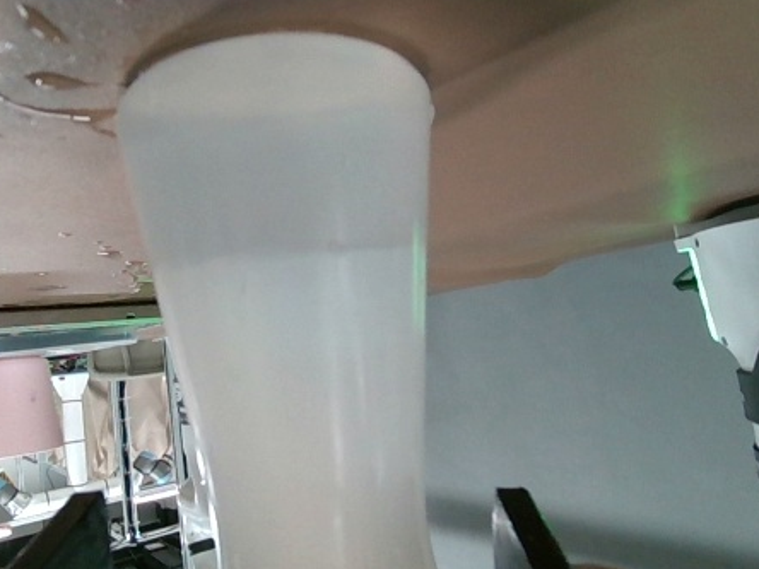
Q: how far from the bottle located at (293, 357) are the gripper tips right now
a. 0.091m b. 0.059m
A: b
